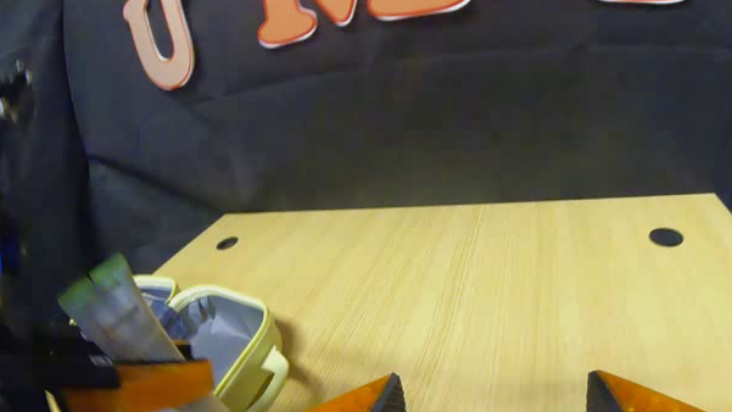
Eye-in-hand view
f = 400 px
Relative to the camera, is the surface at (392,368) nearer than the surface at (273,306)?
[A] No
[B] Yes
B
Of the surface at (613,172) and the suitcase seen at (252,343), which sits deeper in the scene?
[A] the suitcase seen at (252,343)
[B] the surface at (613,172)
B
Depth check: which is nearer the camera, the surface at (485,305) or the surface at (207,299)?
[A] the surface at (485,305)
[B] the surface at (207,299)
A
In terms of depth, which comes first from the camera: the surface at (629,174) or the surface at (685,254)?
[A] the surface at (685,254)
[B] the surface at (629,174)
A
